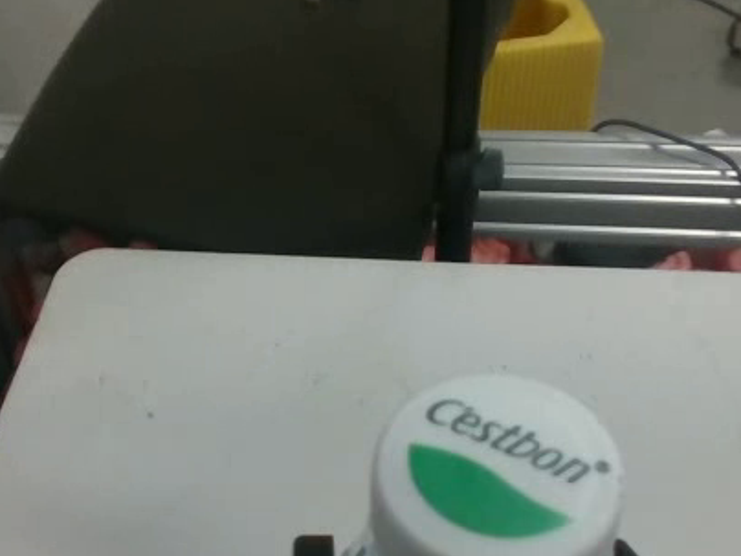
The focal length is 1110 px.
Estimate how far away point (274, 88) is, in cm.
80.9
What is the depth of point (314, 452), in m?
0.604
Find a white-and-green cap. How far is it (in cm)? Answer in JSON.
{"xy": [497, 468], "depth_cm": 15.1}
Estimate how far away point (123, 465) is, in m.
0.609
